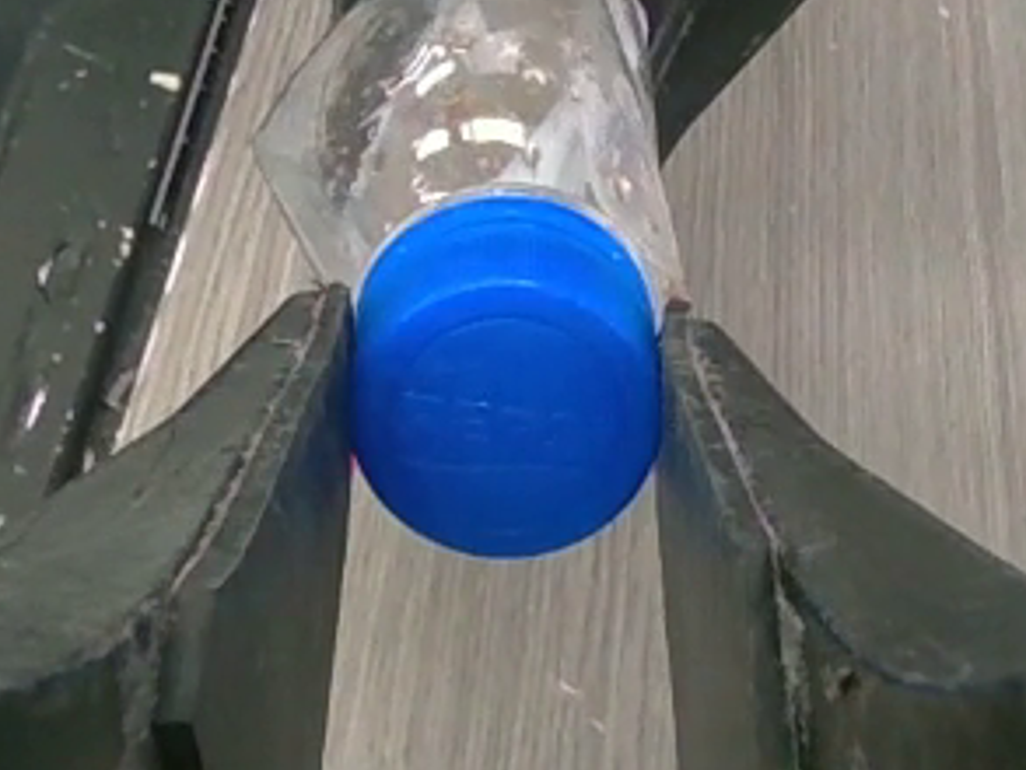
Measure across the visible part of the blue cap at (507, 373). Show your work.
True span ≈ 3.3 cm
Edges: (507, 197), (507, 558)
Span in the image = 558 - 197 = 361 px
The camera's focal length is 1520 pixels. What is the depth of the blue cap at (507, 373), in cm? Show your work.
Depth = focal length · true span / span in the image = 1520 · 3.3 / 361 = 13.9 cm
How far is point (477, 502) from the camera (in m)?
0.139
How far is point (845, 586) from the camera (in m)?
0.079
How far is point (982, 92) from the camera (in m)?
0.482
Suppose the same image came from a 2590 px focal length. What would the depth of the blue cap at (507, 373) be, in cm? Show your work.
Depth = focal length · true span / span in the image = 2590 · 3.3 / 361 = 23.7 cm
